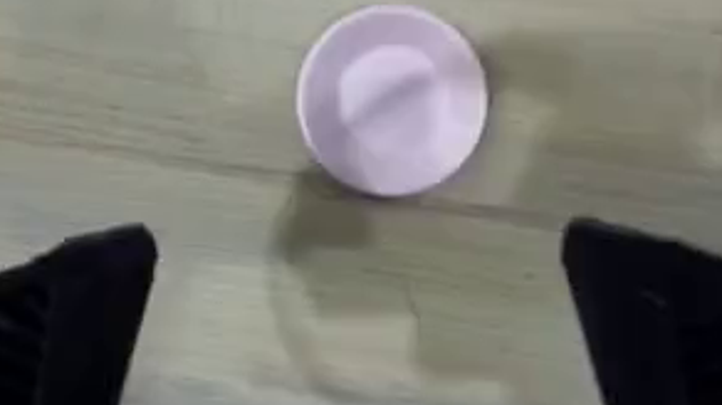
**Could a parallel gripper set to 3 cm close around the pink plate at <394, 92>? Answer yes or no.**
no

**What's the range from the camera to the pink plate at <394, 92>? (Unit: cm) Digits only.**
37.5

